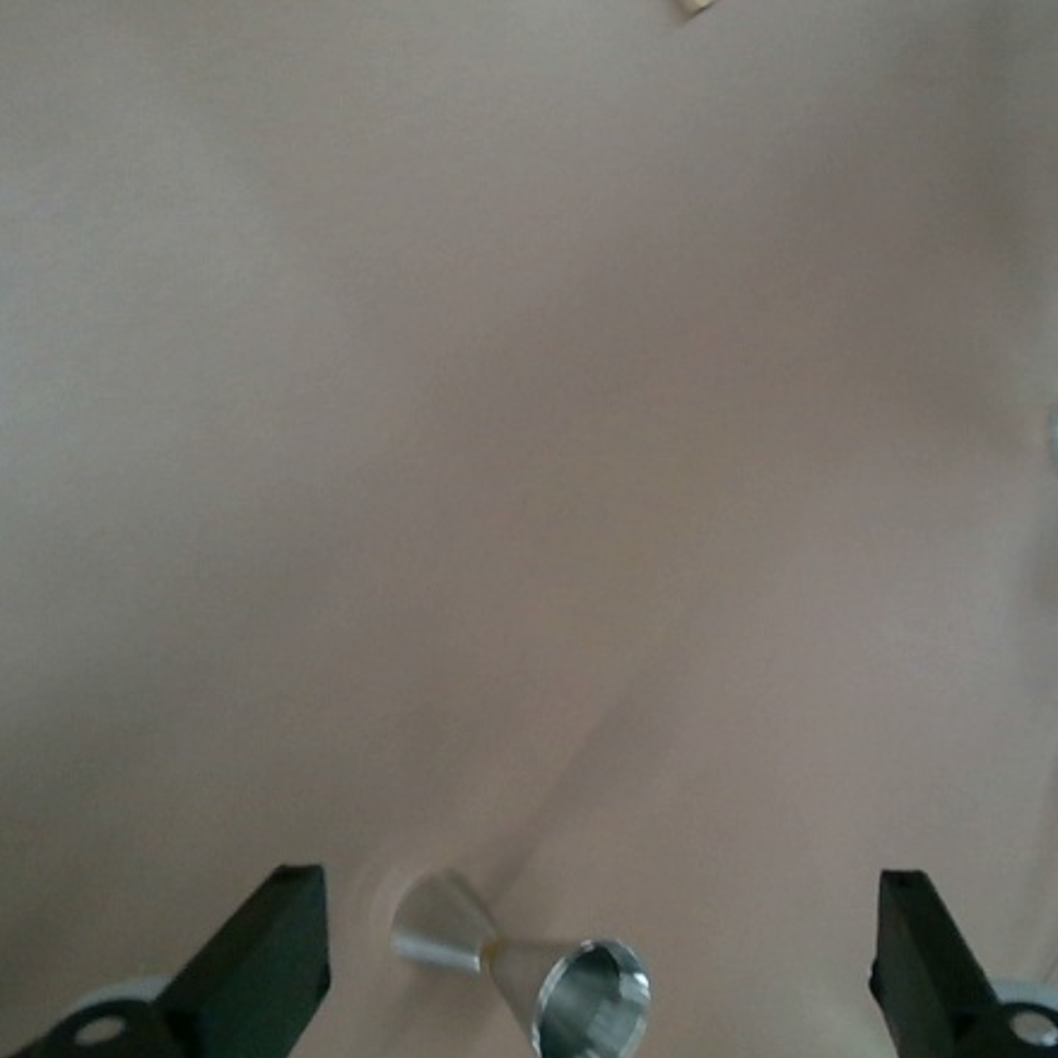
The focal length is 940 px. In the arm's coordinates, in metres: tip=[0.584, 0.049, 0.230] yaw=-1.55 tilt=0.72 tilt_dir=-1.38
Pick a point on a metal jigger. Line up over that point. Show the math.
Metal jigger: at (579, 996)
Where the gripper would land: (222, 717)
Gap right in the image ≈ 0.097 m
Gap up in the image ≈ -0.103 m
Image right, in the arm's axes = (cos(yaw), sin(yaw)) = (cos(-1.55), sin(-1.55)) = (0.021, -1.000)
Image up, in the arm's axes = (-sin(yaw), cos(yaw)) = (1.000, 0.021)
Move = gap right × image right + gap up × image up = 0.097 × (0.021, -1.000) + (-0.103) × (1.000, 0.021) = (-0.101, -0.099) m
Goal = tip + move = (0.584, 0.049) + (-0.101, -0.099) = (0.483, -0.050) m
Distance to move = √((-0.101)² + (-0.099)²) = 0.141 m
Lined up to begin with (within 0.02 m)? 0.141 ≥ 0.02, so no
